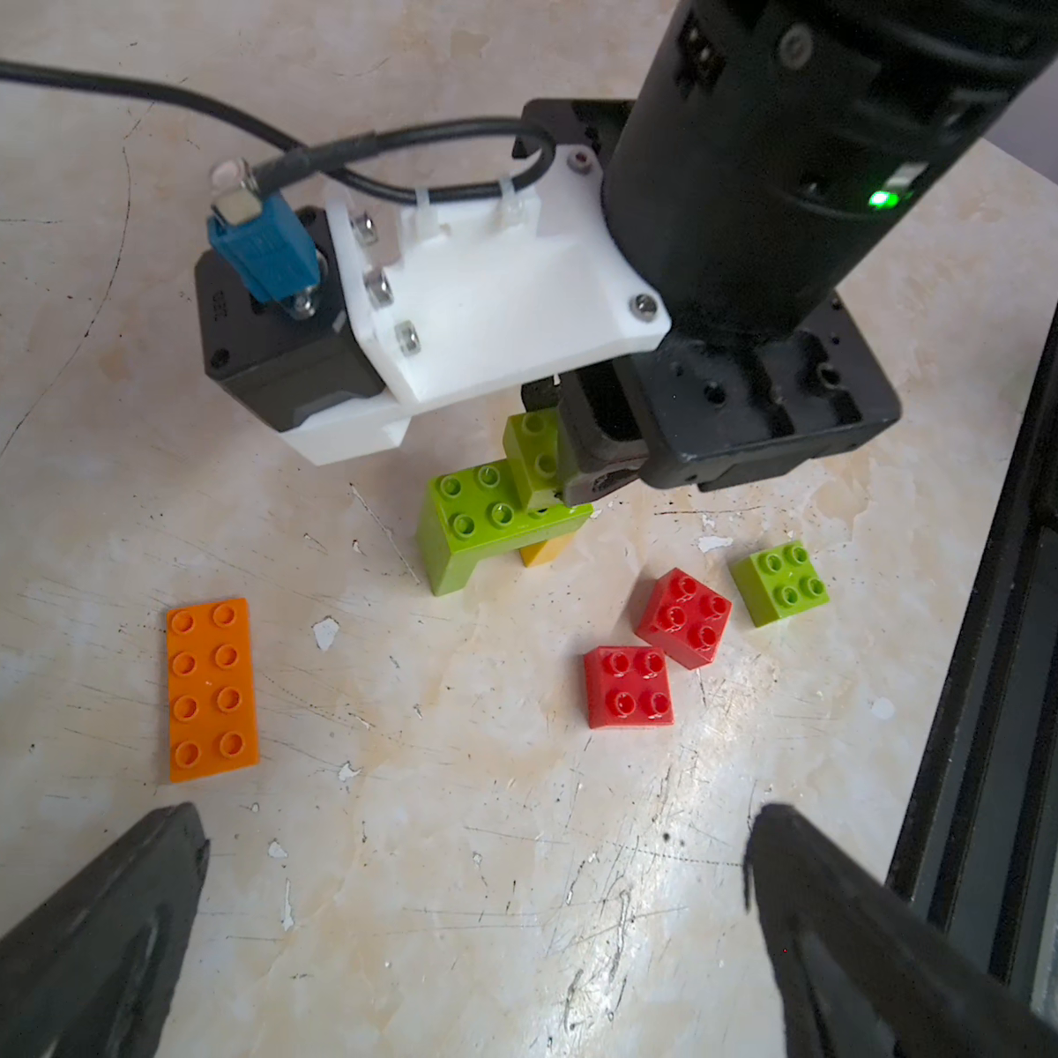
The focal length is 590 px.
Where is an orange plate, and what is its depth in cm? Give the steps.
Position in the image: (213, 703)
Edge pixels: (170, 693), (253, 687)
Size in the image = sqrt((253 - 170)**2 + (693 - 687)**2) = 83 px
Physical size ~ 3.2 cm
Distance = focal length * physical size / size in the image = 590 * 3.2 / 83 = 22.7 cm
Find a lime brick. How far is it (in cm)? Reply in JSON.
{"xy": [778, 582], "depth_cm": 29.1}
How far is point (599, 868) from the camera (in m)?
0.25
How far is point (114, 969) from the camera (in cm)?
7.9
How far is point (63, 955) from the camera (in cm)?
6.8
